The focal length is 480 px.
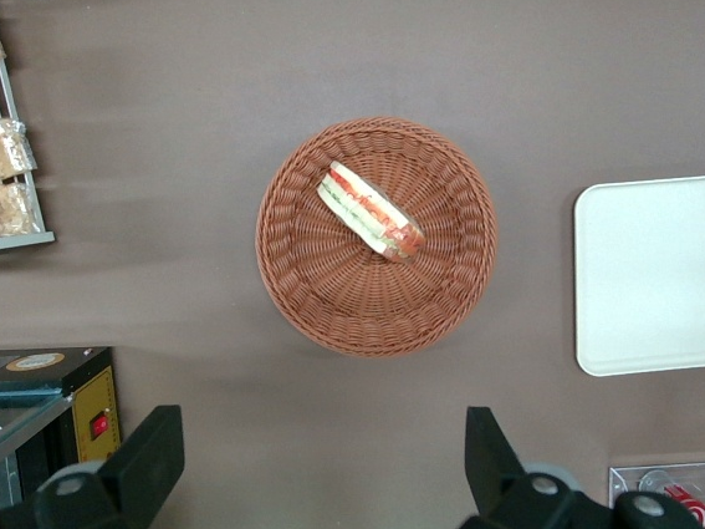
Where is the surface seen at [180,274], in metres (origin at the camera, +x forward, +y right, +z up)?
(0.649, -0.229, -0.013)

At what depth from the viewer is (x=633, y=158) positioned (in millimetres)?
627

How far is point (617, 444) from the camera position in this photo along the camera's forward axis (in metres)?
0.688

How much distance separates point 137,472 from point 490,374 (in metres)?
0.612

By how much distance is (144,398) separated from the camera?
0.675 m

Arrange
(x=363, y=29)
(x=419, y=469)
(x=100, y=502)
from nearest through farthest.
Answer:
(x=100, y=502)
(x=363, y=29)
(x=419, y=469)

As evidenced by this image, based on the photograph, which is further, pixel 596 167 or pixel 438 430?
pixel 438 430

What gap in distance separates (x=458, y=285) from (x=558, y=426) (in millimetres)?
269

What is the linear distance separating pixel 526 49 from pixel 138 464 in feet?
2.121

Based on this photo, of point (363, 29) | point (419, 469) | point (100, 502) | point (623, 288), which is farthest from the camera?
point (419, 469)

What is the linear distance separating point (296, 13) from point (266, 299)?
0.369m

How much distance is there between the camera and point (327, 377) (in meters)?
0.672

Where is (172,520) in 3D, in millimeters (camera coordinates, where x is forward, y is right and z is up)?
(703, -260, -370)

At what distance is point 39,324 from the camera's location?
65.9 centimetres

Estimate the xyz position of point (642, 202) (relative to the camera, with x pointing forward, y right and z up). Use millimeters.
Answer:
(632, 388, 83)

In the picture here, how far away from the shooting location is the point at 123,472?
0.375 ft

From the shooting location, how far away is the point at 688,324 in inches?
25.88

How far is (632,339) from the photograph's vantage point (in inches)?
26.00

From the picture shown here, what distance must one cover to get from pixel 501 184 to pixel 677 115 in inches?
9.75

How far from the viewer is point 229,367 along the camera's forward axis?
2.195 ft

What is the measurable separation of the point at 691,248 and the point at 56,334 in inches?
34.33

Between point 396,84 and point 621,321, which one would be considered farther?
point 621,321
